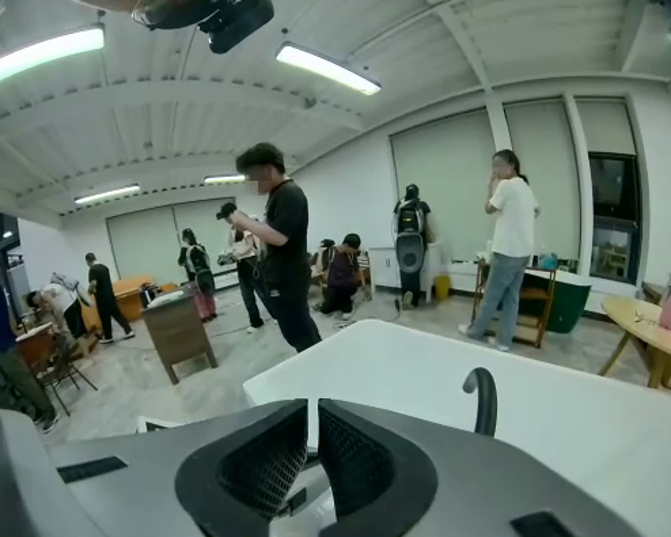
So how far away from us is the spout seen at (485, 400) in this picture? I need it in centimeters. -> Approx. 18 cm
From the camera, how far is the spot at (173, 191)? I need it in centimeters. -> Approx. 393 cm
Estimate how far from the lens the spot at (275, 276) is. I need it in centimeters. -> Approx. 107 cm
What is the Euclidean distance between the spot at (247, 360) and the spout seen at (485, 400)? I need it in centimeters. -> Approx. 197 cm
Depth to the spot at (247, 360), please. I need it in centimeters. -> Approx. 171 cm
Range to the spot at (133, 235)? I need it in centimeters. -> Approx. 351 cm
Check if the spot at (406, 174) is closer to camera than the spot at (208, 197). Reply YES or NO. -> YES
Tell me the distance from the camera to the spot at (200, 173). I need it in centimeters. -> Approx. 371 cm
